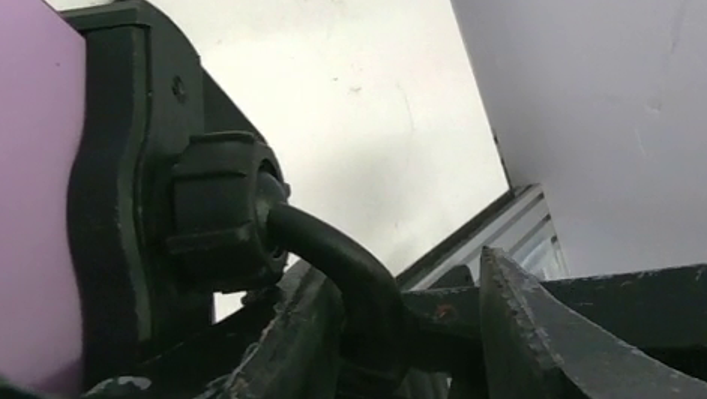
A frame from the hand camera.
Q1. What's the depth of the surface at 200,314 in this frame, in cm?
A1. Around 10.6 cm.

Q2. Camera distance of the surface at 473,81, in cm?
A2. Close to 73.1 cm.

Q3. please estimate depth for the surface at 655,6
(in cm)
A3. Estimated at 61.2 cm.

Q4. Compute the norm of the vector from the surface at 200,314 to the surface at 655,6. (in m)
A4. It comes to 0.636 m.

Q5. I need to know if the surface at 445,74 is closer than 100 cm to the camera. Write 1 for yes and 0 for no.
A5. 1

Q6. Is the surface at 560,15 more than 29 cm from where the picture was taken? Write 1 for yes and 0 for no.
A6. 1

